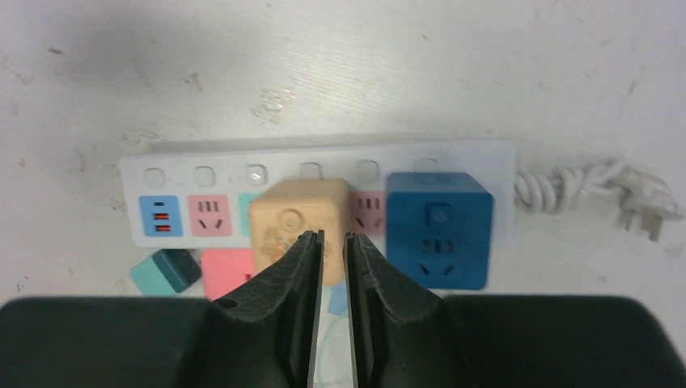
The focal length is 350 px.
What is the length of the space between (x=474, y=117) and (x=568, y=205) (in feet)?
0.296

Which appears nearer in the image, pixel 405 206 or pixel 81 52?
pixel 405 206

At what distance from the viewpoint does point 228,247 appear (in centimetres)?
28.1

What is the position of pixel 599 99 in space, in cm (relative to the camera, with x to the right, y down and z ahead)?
(18.9, -6.8, 25.3)

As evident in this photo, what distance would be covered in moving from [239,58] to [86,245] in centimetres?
23.2

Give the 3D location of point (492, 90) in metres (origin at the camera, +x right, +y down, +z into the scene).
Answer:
(0.113, -0.077, 0.261)

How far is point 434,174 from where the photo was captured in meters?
0.241

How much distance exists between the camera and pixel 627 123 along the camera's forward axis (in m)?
0.254

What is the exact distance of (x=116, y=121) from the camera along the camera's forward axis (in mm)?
302

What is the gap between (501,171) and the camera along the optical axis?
0.244 meters

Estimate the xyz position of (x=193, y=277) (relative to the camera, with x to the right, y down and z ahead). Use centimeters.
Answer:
(-13.0, 7.4, 30.9)

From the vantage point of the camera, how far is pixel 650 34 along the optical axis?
0.790 feet

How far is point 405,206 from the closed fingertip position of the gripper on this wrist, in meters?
0.062

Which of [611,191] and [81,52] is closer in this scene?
[611,191]

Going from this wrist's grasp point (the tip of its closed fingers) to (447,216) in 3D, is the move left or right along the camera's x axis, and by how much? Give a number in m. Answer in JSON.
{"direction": "right", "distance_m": 0.062}

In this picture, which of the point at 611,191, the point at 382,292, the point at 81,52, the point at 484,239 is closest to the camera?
the point at 382,292

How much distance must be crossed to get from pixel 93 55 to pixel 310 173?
0.214m

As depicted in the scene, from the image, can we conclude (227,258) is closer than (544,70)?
No

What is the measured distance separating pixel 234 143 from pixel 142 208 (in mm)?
90

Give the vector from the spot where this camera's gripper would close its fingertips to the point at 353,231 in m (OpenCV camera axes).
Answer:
(0.012, 0.010, 0.115)

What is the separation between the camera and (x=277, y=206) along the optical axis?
0.672 feet

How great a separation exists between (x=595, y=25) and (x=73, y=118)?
42.3 cm

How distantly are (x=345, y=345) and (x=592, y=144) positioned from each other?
26.2cm

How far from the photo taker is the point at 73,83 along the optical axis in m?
0.299

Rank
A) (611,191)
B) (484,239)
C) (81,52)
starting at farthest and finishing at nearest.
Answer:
1. (81,52)
2. (611,191)
3. (484,239)

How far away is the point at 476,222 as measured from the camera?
7.58 inches

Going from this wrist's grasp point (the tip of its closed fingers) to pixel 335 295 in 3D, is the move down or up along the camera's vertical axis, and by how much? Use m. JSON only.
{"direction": "down", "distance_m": 0.064}
